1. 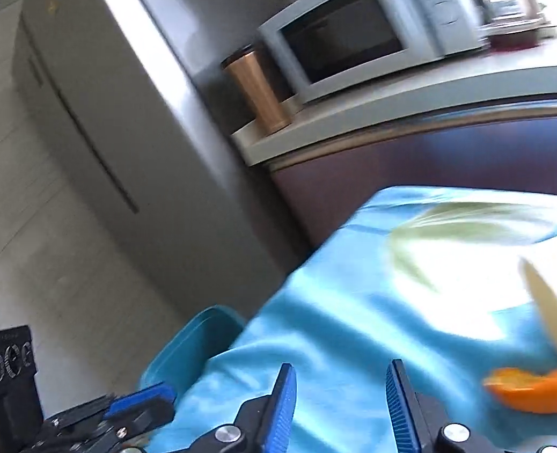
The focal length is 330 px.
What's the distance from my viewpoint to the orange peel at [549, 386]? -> 10.1cm
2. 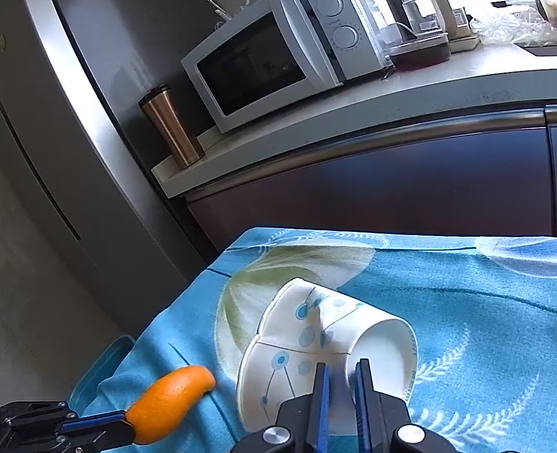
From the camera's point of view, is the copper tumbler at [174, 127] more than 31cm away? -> Yes
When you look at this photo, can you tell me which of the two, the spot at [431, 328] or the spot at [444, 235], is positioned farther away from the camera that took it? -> The spot at [444, 235]
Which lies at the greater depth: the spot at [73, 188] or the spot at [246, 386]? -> The spot at [73, 188]
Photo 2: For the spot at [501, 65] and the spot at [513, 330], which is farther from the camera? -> The spot at [501, 65]
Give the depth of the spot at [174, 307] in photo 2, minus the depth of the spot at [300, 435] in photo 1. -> 17.3cm
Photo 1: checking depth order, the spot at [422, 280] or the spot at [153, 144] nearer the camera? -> The spot at [422, 280]
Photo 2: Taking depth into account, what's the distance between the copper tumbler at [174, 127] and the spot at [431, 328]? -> 69.0cm
